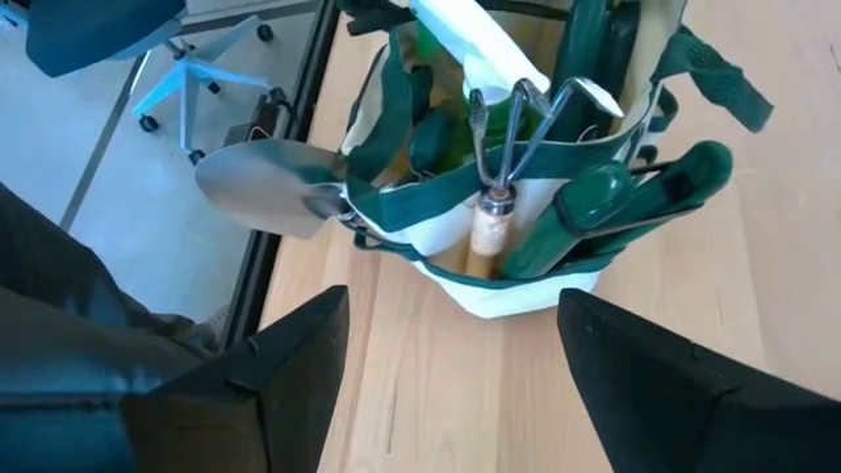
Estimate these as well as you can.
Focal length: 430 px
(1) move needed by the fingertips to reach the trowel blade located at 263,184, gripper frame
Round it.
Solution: left 3 in; up 0 in; forward 3 in
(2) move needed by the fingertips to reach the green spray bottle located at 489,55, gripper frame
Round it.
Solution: right 1 in; up 2 in; forward 4 in
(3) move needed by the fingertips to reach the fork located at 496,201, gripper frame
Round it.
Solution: right 1 in; up 0 in; forward 3 in
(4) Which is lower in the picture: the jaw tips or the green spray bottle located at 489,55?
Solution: the jaw tips
